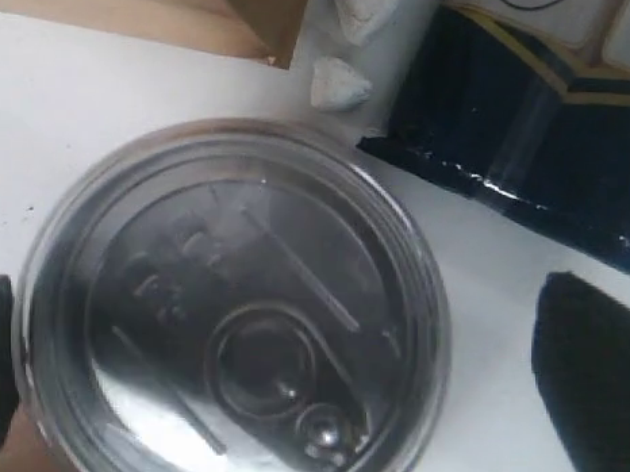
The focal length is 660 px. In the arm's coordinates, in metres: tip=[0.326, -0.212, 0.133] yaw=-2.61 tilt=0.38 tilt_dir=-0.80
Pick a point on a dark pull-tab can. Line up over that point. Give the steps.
Dark pull-tab can: pixel (230, 323)
Where the gripper would land: (279, 321)
Offset right in the picture: about -0.008 m
Offset up in the picture: about 0.000 m
Picture right, in the arm's axes = (cos(yaw), sin(yaw)) = (cos(-2.61), sin(-2.61)) = (-0.862, -0.507)
Picture up, in the arm's axes = (-sin(yaw), cos(yaw)) = (0.507, -0.862)
Move = offset right * picture right + offset up * picture up = -0.008 * (-0.862, -0.507) + 0.000 * (0.507, -0.862) = (0.007, 0.004) m
Target = tip + move = (0.326, -0.212) + (0.007, 0.004) = (0.333, -0.208) m
Distance to move = sqrt(0.007^2 + 0.004^2) = 0.008 m
Lined up to begin with (within 0.02 m)? 0.008 < 0.02, so yes
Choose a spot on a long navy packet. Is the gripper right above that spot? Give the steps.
Long navy packet: pixel (529, 121)
Where the gripper would land: (279, 321)
Offset right in the picture: about 0.069 m
Offset up in the picture: about 0.040 m
Picture right, in the arm's axes = (cos(yaw), sin(yaw)) = (cos(-2.61), sin(-2.61)) = (-0.862, -0.507)
Picture up, in the arm's axes = (-sin(yaw), cos(yaw)) = (0.507, -0.862)
Move = offset right * picture right + offset up * picture up = 0.069 * (-0.862, -0.507) + 0.040 * (0.507, -0.862) = (-0.039, -0.069) m
Target = tip + move = (0.326, -0.212) + (-0.039, -0.069) = (0.287, -0.281) m
Distance to move = sqrt((-0.039)^2 + (-0.069)^2) = 0.079 m
Lined up (within 0.02 m)? 0.079 >= 0.02, so no
